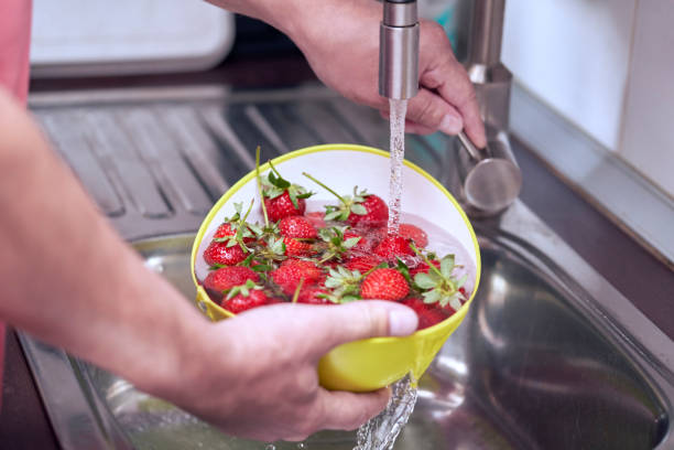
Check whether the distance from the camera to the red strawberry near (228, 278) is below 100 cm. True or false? true
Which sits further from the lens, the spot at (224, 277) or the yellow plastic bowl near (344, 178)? yellow plastic bowl near (344, 178)
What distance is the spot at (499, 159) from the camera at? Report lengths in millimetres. 897
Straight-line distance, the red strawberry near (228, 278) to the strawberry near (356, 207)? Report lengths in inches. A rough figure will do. 5
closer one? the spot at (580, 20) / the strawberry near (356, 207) strawberry near (356, 207)
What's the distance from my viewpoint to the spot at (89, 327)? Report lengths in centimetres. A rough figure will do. 60
